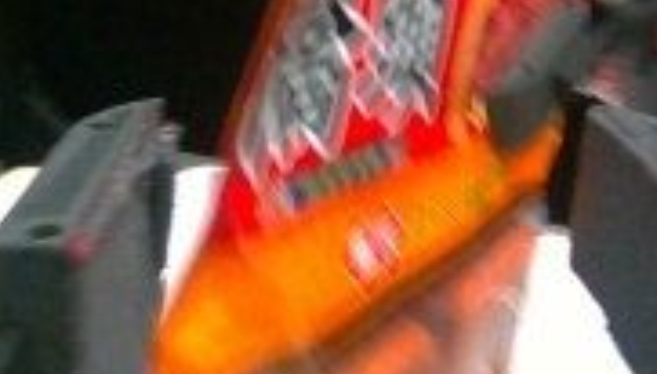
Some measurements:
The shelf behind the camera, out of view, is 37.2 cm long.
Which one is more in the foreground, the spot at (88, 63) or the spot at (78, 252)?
the spot at (78, 252)
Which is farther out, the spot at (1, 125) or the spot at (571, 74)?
the spot at (1, 125)
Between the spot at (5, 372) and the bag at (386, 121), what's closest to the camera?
the spot at (5, 372)
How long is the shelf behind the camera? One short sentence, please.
The shelf is 37.2 cm long.
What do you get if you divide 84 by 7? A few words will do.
You get 12.
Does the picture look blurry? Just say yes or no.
Yes
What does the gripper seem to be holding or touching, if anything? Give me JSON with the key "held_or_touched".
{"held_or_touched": "red and orange package"}
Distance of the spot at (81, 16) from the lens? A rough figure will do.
roughly 159 centimetres
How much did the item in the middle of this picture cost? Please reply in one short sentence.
I can't tell its price from the photo.
